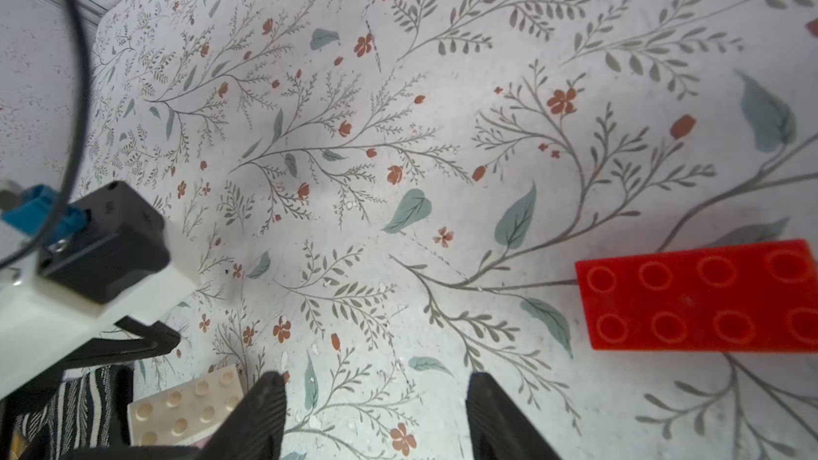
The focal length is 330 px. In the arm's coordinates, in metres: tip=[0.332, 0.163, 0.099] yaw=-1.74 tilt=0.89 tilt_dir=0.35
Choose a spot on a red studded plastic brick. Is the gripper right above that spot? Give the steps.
Red studded plastic brick: pixel (733, 298)
Where the gripper would land: (468, 356)
Error right in the image: about 0.095 m
Error up in the image: about 0.025 m
Image right, in the arm's axes = (cos(yaw), sin(yaw)) = (cos(-1.74), sin(-1.74)) = (-0.168, -0.986)
Image up, in the arm's axes = (-sin(yaw), cos(yaw)) = (0.986, -0.168)
Move = error right * image right + error up * image up = 0.095 * (-0.168, -0.986) + 0.025 * (0.986, -0.168) = (0.009, -0.098) m
Target = tip + move = (0.332, 0.163) + (0.009, -0.098) = (0.341, 0.065) m
Length of the move = sqrt(0.009^2 + (-0.098)^2) = 0.098 m
Lined up (within 0.02 m)? 0.098 >= 0.02, so no
